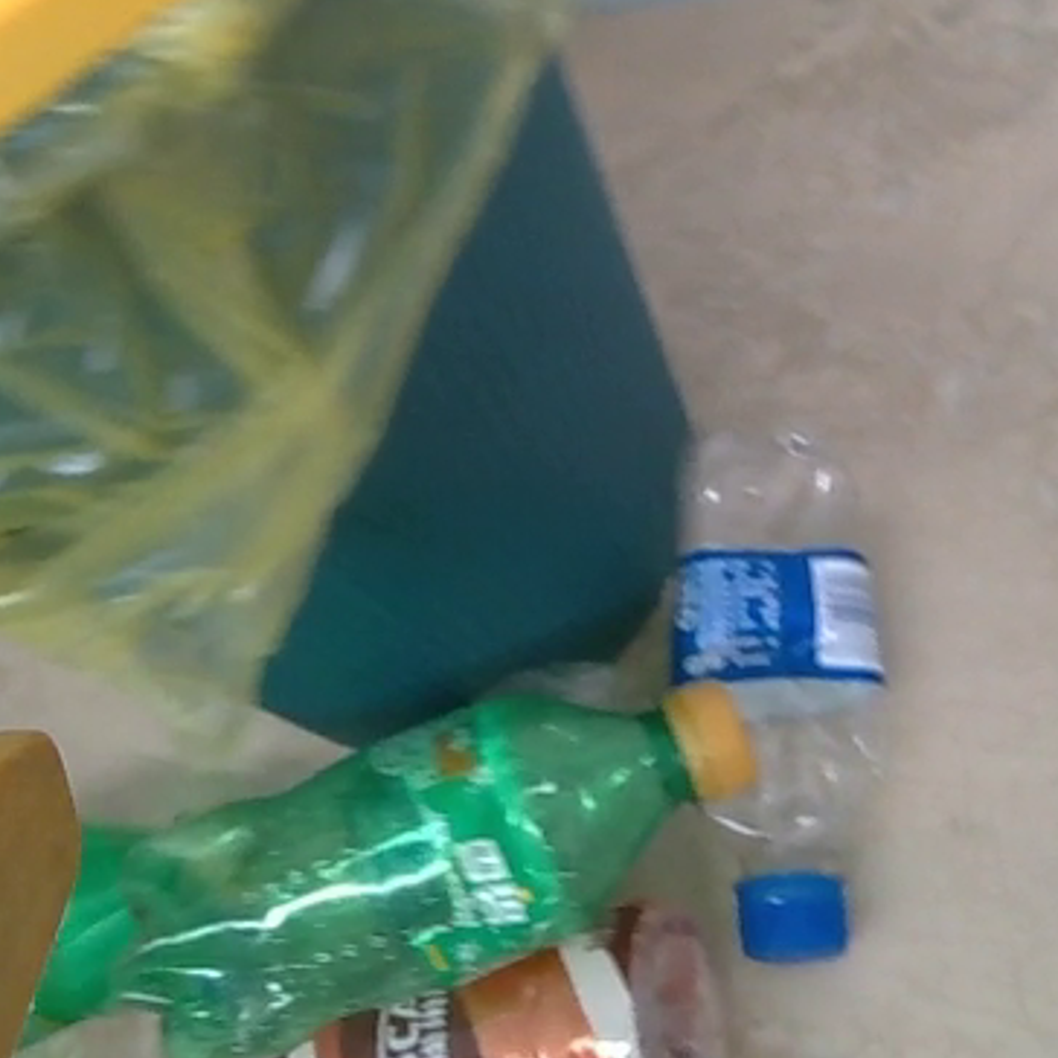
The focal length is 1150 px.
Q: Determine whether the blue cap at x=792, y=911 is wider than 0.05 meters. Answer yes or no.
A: No
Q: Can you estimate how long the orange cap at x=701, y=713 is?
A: It measures roughly 0.029 meters.
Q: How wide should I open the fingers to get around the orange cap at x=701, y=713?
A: Somewhere near 0.018 meters.
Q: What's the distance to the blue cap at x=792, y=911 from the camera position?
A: About 0.308 meters.
